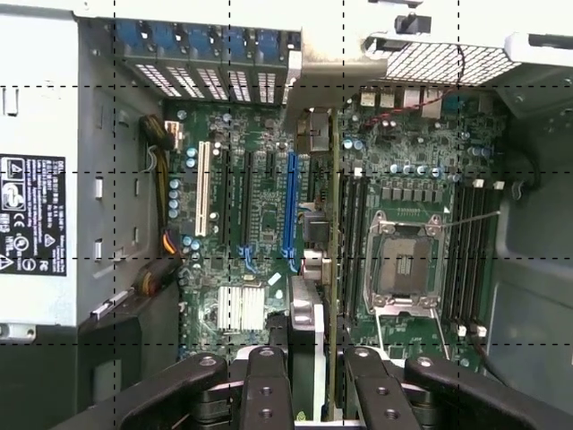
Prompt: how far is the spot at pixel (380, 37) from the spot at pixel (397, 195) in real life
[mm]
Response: 179 mm

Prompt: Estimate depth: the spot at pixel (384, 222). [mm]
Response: Close to 337 mm.

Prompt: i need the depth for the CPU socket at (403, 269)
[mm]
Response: Depth: 345 mm.

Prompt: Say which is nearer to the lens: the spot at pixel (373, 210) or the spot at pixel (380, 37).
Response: The spot at pixel (380, 37) is nearer.

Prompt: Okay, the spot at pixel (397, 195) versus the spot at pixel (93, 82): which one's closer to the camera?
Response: I'd say the spot at pixel (93, 82).

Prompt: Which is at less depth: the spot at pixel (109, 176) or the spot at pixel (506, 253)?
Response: The closer one is the spot at pixel (109, 176).

